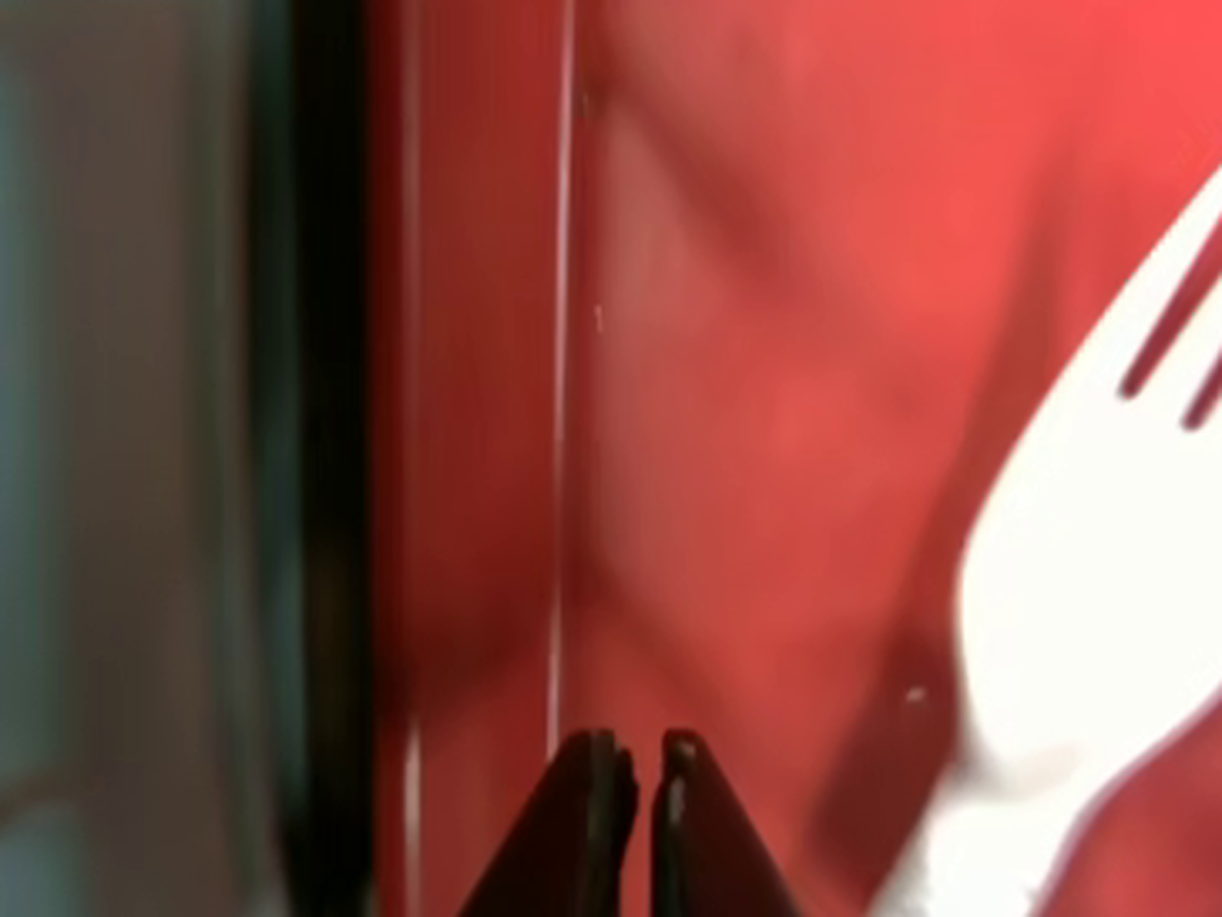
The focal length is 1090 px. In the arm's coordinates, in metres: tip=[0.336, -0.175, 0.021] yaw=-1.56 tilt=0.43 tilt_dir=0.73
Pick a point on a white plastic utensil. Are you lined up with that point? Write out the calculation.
White plastic utensil: at (1146, 532)
Spot straight below the gripper: (693, 693)
Error right in the picture ≈ 0.043 m
Error up in the picture ≈ 0.022 m
Picture right, in the arm's axes = (cos(yaw), sin(yaw)) = (cos(-1.56), sin(-1.56)) = (0.011, -1.000)
Picture up, in the arm's axes = (-sin(yaw), cos(yaw)) = (1.000, 0.011)
Move = error right × picture right + error up × picture up = 0.043 × (0.011, -1.000) + 0.022 × (1.000, 0.011) = (0.022, -0.043) m
Target = tip + move = (0.336, -0.175) + (0.022, -0.043) = (0.358, -0.218) m
Distance to move = √(0.022² + (-0.043)²) = 0.048 m
Lined up (within 0.02 m)? 0.048 ≥ 0.02, so no
